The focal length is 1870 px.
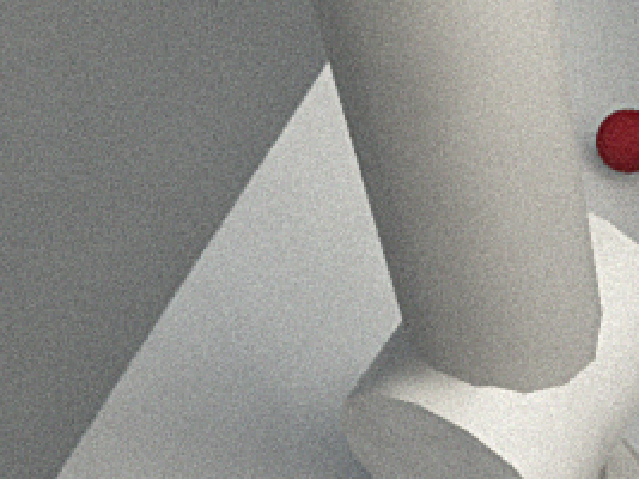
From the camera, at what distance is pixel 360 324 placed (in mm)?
934

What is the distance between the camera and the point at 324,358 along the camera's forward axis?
3.034ft

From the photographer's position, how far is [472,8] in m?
0.53

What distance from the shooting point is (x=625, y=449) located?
84.0cm

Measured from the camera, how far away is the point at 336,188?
0.98m
